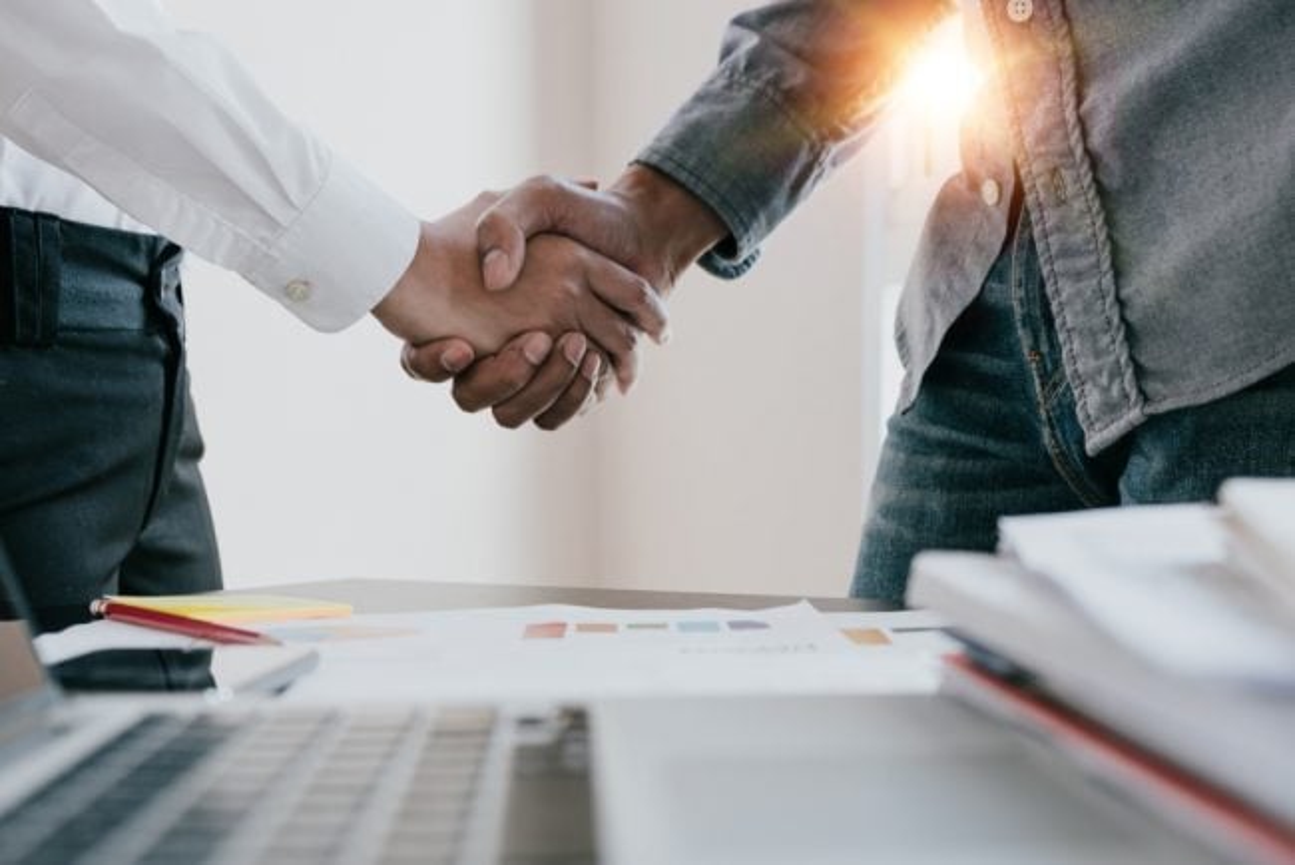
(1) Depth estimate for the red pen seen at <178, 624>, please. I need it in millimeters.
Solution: 841 millimeters.
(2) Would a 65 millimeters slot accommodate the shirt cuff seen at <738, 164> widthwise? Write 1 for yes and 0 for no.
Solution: 0
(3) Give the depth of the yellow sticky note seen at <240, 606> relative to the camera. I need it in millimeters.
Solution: 894 millimeters.
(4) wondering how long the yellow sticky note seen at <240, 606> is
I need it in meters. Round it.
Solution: 0.12 meters.
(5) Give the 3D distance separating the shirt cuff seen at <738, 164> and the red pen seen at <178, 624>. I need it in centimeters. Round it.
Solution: 54 centimeters.
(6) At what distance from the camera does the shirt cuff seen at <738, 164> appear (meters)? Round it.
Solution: 1.21 meters.
